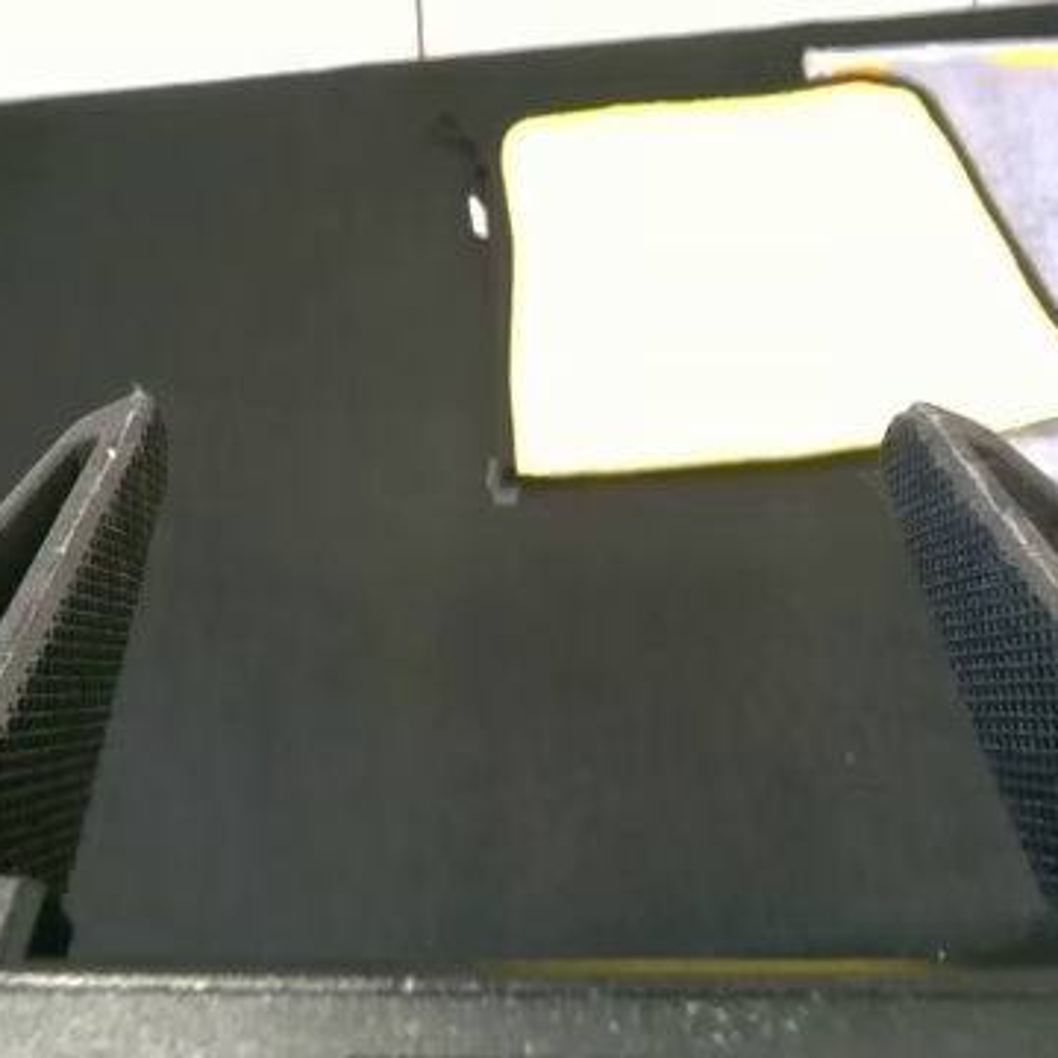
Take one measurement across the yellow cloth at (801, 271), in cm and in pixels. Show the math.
Actual size ≈ 29.3 cm
Endpoints: (513, 302), (1010, 250)
Size in pixels = √((1010 − 513)² + (302 − 250)²) = 500 px
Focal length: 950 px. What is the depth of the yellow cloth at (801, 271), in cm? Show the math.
Distance from the camera = focal length × actual size ÷ size in pixels = 950 × 29.3 ÷ 500 = 55.7 cm
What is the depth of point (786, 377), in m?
0.494
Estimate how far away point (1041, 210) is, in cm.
57.1
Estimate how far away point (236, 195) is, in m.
0.603
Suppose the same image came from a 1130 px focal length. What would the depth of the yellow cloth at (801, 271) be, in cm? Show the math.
Distance from the camera = focal length × actual size ÷ size in pixels = 1130 × 29.3 ÷ 500 = 66.2 cm
